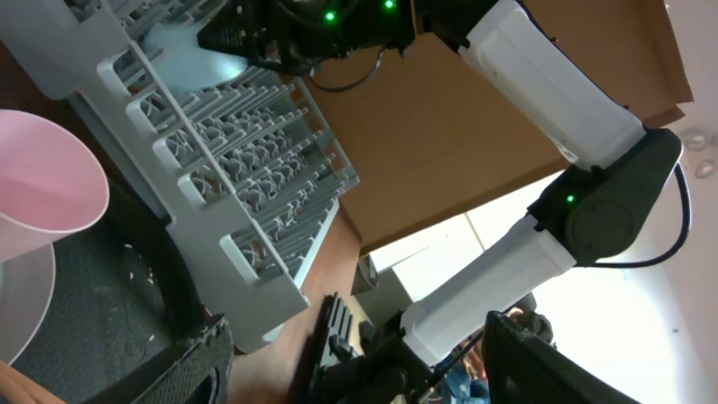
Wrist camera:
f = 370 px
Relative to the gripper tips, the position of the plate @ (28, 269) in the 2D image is higher.
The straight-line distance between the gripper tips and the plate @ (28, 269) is 0.273 m.
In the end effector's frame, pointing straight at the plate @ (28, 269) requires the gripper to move down.
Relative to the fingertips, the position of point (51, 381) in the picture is lower.
